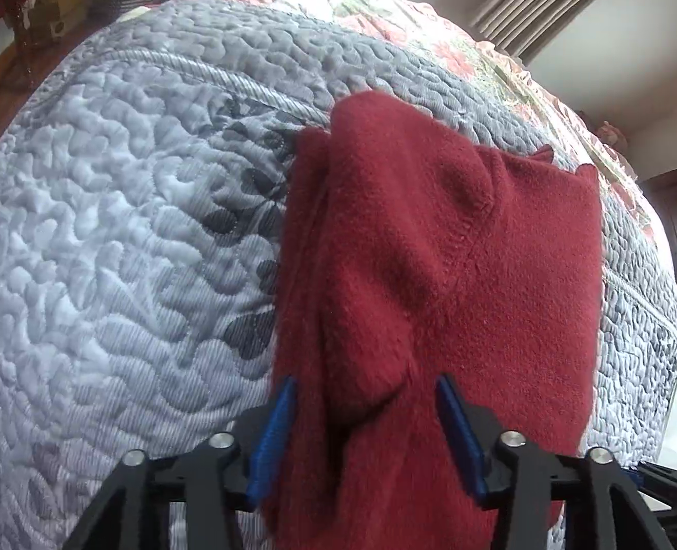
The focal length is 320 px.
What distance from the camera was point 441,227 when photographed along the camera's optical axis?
0.484 feet

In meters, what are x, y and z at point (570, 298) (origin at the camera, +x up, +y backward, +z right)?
(-0.011, -0.146, 0.133)

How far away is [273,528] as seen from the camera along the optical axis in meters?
0.11

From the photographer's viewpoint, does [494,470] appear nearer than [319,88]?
Yes

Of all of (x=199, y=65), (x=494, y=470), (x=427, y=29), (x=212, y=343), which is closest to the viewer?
(x=494, y=470)

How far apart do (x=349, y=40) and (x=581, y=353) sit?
11.94 inches

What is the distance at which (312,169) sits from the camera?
173mm

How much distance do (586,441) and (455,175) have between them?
11.09 inches

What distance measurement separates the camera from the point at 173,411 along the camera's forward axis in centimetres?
12.0

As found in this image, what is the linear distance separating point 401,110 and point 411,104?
0.288 ft

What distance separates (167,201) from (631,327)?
0.46m

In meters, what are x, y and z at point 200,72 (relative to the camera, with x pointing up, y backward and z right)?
(0.145, -0.175, -0.101)

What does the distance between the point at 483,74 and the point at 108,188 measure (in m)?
0.98

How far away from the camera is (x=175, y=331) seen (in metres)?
0.13

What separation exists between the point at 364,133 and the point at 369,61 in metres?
0.15

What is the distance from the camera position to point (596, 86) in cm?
102.8

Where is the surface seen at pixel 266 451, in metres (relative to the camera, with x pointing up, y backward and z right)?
(-0.047, -0.074, -0.020)

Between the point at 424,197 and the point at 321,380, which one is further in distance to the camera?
the point at 424,197

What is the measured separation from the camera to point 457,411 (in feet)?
0.28

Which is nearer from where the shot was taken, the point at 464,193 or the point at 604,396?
the point at 464,193

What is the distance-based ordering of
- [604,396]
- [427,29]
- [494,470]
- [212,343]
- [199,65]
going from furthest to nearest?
[427,29] > [604,396] > [199,65] > [212,343] > [494,470]

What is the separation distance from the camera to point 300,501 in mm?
102

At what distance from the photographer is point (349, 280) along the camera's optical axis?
0.12m
